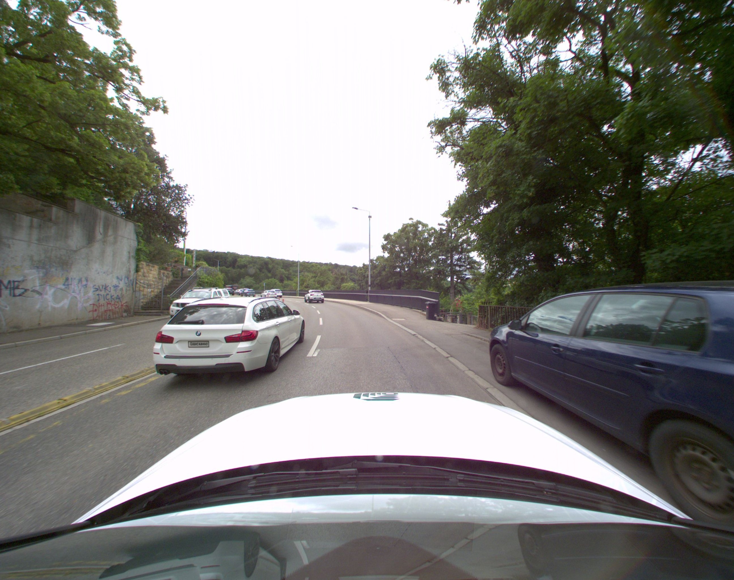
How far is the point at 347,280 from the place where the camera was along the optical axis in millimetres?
50913

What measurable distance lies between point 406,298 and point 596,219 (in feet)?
47.8

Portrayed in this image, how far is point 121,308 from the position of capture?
14.7 metres

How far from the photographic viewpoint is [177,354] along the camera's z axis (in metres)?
3.84

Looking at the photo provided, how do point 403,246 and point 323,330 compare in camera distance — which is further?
point 403,246

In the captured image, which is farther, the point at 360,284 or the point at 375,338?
the point at 360,284

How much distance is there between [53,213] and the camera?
1122 centimetres

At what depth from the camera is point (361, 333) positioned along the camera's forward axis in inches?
389

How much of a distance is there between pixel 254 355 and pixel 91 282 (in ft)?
46.6

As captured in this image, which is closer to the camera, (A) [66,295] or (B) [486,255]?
(B) [486,255]

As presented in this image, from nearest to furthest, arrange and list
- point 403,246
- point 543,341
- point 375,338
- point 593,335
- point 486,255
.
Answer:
point 593,335 < point 543,341 < point 486,255 < point 375,338 < point 403,246

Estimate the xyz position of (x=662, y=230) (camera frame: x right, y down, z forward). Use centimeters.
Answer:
(517, -101, 488)

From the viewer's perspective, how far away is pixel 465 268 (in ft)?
82.1

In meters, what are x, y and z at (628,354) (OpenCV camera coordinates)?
(1.99, 0.50, 2.13)

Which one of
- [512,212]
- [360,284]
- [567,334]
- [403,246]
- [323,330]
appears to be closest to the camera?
[567,334]

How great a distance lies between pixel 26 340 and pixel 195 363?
9895 millimetres

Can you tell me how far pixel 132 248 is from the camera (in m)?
15.4

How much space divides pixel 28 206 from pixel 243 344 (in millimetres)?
15644

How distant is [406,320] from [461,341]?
19.3 ft

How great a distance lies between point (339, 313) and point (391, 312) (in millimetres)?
3823

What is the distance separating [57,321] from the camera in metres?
11.4

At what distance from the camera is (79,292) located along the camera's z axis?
12304 millimetres

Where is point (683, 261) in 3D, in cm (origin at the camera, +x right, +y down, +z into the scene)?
(461, -39, 406)
